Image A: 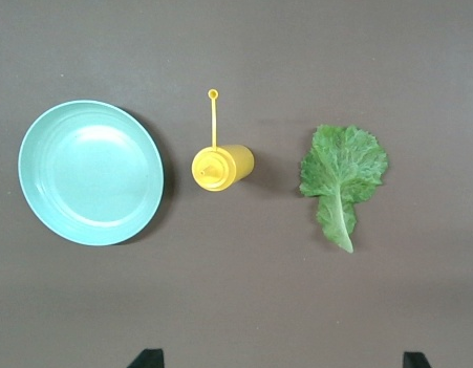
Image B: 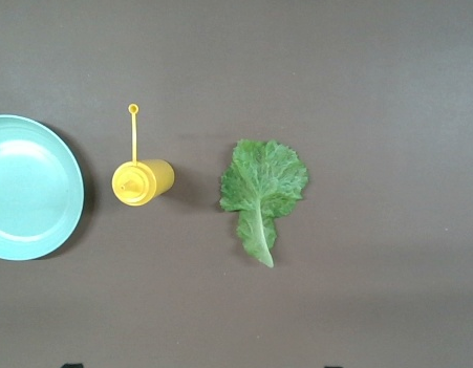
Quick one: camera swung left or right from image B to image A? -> left
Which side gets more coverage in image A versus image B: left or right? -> left
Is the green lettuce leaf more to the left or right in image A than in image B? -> right
